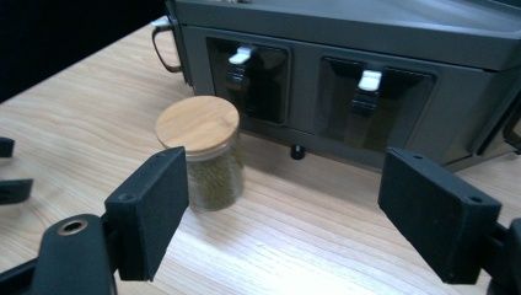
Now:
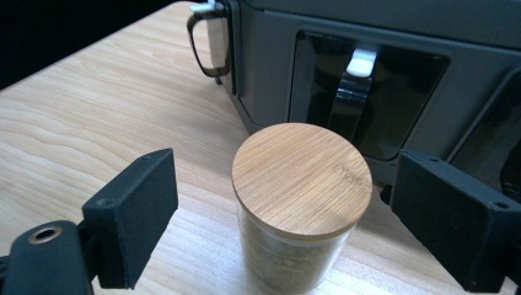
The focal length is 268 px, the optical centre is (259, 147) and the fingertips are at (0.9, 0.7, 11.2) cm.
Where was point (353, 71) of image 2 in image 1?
[233, 61]
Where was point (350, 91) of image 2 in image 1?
[234, 73]
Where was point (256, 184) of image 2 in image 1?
[167, 128]
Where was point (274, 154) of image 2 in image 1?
[183, 113]
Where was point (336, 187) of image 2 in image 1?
[214, 128]
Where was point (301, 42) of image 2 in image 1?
[209, 45]
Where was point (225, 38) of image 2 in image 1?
[175, 44]
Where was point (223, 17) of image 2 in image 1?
[172, 30]
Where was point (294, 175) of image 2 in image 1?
[191, 123]
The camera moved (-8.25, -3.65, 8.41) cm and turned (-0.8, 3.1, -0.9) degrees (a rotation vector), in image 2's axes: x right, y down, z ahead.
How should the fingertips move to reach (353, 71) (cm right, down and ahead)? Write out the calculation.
Same point in image 1: (233, 61)
Lens distortion: small
With the camera's turn undone = (233, 61) rotated by (0.8, -3.1, 0.9) degrees = (220, 56)
Parallax in x = 220 - 353 = -133 px
Pixels from centre = 220 - 259 = -39 px
Depth = (focal length * move right - pixels from centre * move ahead) / parallax = (268 * (-8.25) - (-39) * 8.41) / (-133) = (-2211 - (-327.99)) / (-133) = -1883.01 / (-133) = 14.2 cm
Right of the camera = (x - centre x) * depth / focal length = (353 - 259) * 14.2 / 268 = 5.0 cm
Down from the camera = (y - centre y) * depth / focal length = (71 - 147) * 14.2 / 268 = -4.0 cm
From the fingertips = (right, down, depth) - fingertips = (5.0, -4.0, 14.2) - (0.9, 0.7, 11.2) = (4.1, -4.7, 3.0) cm
Between the fingers? no
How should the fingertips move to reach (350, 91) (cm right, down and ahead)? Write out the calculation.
Same point in image 1: (234, 73)
Lens distortion: small
With the camera's turn undone = (234, 73) rotated by (0.8, -3.1, 0.9) degrees = (220, 68)
Parallax in x = 220 - 350 = -130 px
Pixels from centre = 220 - 259 = -39 px
Depth = (focal length * move right - pixels from centre * move ahead) / parallax = (268 * (-8.25) - (-39) * 8.41) / (-130) = (-2211 - (-327.99)) / (-130) = -1883.01 / (-130) = 14.5 cm
Right of the camera = (x - centre x) * depth / focal length = (350 - 259) * 14.5 / 268 = 4.9 cm
Down from the camera = (y - centre y) * depth / focal length = (91 - 147) * 14.5 / 268 = -3.0 cm
From the fingertips = (right, down, depth) - fingertips = (4.9, -3.0, 14.5) - (0.9, 0.7, 11.2) = (4.0, -3.7, 3.3) cm
Between the fingers? no
